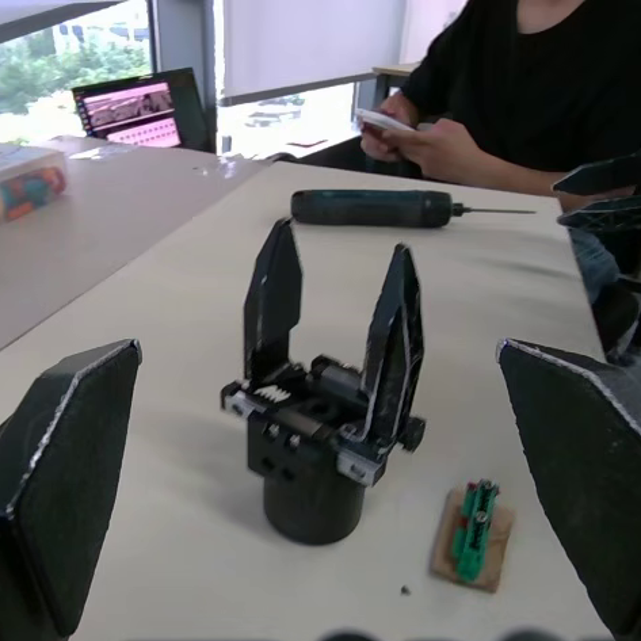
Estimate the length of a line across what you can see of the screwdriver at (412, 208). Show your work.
True span ≈ 3.6 cm
Edge pixels: (412, 226), (413, 191)
Span in the image = √((413 − 412)² + (226 − 191)²) = 35 px
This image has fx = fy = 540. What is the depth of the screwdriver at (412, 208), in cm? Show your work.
Distance = focal length × true span ÷ span in the image = 540 × 3.6 ÷ 35 = 55.5 cm
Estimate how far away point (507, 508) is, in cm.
26.2
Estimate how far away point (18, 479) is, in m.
0.06
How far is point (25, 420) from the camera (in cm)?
6.9
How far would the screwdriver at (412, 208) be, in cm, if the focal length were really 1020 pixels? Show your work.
Distance = focal length × true span ÷ span in the image = 1020 × 3.6 ÷ 35 = 104.9 cm
